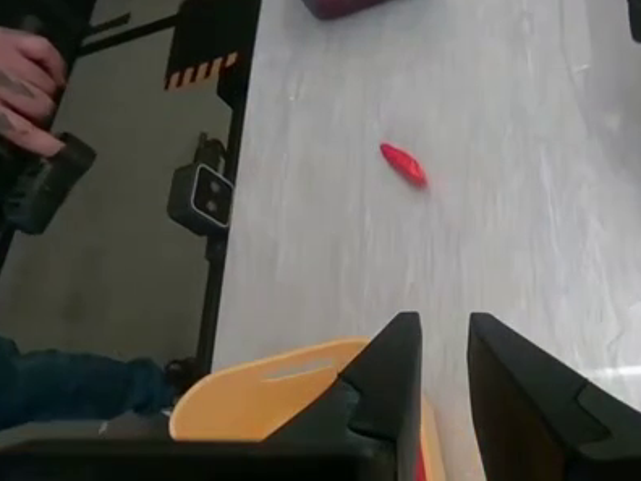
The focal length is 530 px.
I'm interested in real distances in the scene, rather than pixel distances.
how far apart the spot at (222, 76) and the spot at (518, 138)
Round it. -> 32 centimetres.
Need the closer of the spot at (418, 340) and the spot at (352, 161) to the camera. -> The spot at (418, 340).
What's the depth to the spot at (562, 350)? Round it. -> 30 centimetres.
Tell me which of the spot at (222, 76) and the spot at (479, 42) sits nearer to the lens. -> The spot at (479, 42).
